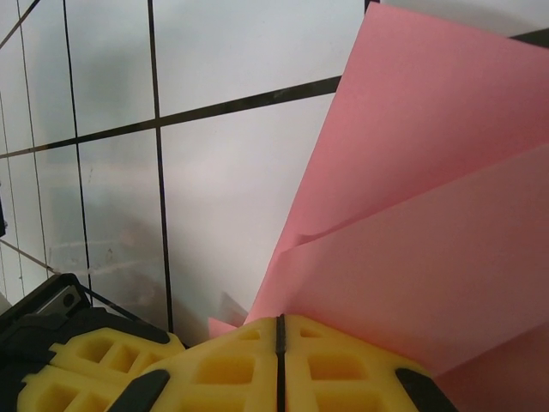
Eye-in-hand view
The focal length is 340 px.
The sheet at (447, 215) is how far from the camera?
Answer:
0.070 meters.
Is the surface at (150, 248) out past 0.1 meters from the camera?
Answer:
Yes.
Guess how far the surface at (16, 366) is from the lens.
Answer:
0.115 meters.
